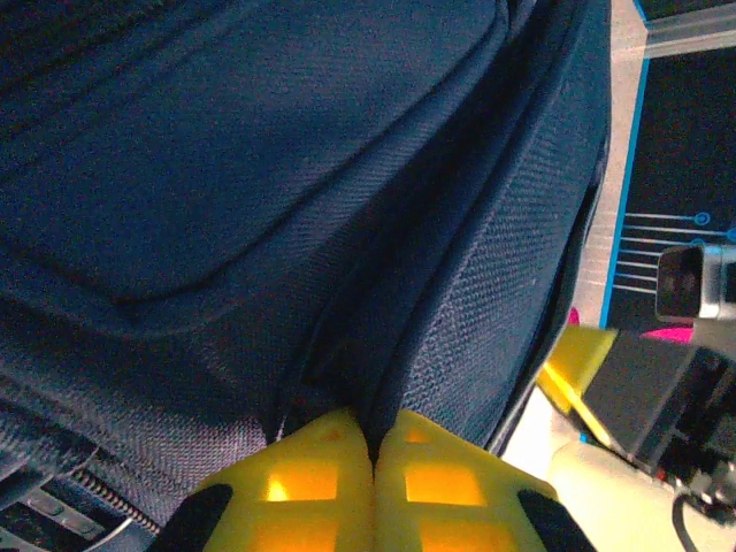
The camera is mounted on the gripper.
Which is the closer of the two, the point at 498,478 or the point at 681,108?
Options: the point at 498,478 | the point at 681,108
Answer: the point at 498,478
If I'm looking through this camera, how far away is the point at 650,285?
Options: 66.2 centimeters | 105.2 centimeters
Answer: 66.2 centimeters
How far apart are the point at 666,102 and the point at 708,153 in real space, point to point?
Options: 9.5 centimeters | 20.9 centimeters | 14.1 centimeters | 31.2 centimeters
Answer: 9.5 centimeters
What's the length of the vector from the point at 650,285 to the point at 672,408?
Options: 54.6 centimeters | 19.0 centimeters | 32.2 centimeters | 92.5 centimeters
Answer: 54.6 centimeters
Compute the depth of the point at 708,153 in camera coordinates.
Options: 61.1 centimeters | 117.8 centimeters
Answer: 61.1 centimeters
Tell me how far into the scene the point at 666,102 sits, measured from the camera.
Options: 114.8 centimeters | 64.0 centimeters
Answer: 64.0 centimeters
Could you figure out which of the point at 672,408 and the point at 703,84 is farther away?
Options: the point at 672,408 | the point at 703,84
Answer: the point at 703,84
